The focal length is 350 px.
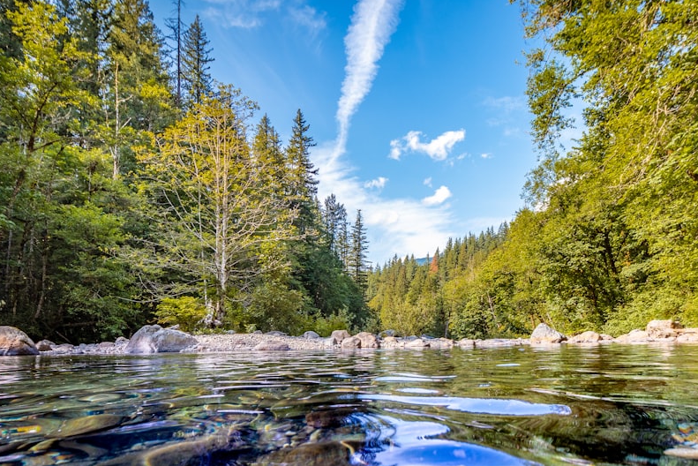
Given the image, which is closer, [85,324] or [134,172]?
[85,324]

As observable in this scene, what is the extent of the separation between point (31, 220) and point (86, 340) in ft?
14.9

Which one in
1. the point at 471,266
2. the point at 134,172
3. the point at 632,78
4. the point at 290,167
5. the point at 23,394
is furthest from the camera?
the point at 471,266

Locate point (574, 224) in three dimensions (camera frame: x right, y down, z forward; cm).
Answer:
(1322, -44, 1985)

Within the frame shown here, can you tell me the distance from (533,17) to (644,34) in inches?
146

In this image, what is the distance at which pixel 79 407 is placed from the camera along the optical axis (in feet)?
5.82

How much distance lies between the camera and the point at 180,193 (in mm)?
18141

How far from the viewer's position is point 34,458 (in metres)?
1.05

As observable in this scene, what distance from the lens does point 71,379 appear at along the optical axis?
9.51ft

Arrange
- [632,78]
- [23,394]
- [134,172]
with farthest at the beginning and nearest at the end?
1. [134,172]
2. [632,78]
3. [23,394]

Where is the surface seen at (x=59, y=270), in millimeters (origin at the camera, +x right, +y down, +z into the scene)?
(-10540, 1436, 13706)

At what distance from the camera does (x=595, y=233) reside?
64.8 feet

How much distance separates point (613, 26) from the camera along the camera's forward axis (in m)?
6.47

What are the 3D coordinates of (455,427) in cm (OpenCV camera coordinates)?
(40, 73, 126)

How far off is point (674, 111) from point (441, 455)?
272 inches

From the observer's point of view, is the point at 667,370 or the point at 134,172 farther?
the point at 134,172

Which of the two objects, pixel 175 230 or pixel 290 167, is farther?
pixel 175 230

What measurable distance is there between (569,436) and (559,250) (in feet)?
74.9

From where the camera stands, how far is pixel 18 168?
1190 centimetres

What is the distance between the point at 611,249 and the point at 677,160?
17.1 m

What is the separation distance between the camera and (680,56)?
4.99 m

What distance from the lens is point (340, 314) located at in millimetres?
26439

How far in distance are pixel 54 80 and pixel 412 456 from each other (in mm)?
16258
